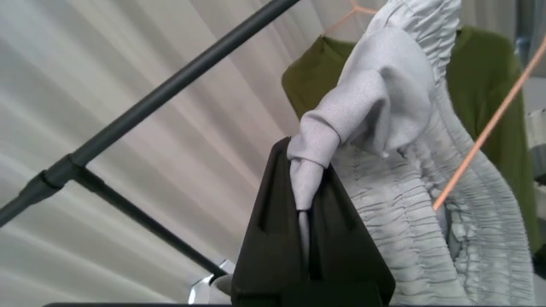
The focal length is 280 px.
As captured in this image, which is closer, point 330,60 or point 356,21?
point 330,60

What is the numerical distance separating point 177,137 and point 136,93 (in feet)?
0.790

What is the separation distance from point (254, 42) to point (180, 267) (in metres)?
1.243

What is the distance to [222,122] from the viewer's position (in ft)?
4.007

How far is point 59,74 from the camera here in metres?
0.930

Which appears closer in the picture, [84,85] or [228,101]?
[84,85]

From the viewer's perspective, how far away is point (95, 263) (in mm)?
1257

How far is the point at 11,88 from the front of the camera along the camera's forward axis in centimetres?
89.3

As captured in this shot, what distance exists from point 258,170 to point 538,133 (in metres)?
1.059

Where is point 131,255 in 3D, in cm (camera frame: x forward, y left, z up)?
(138.0, 70.7, -50.2)

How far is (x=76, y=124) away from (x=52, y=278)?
0.726 metres

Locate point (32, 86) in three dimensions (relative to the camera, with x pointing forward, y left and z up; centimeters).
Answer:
(91.6, 80.7, 23.4)

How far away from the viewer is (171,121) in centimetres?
114.0

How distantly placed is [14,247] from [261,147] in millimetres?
1099

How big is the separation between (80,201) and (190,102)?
0.634 meters

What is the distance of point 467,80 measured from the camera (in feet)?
1.537

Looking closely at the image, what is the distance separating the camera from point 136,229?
1299 millimetres

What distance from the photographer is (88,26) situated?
89.6 centimetres

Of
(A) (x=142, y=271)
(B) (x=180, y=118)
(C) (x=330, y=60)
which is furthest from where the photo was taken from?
(A) (x=142, y=271)

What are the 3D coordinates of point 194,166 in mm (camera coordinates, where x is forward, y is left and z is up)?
(1279, 357, -51)

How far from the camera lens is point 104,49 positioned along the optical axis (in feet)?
3.097

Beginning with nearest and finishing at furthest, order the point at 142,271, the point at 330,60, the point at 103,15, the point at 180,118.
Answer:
the point at 330,60, the point at 103,15, the point at 180,118, the point at 142,271

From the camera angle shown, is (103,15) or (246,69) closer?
(103,15)
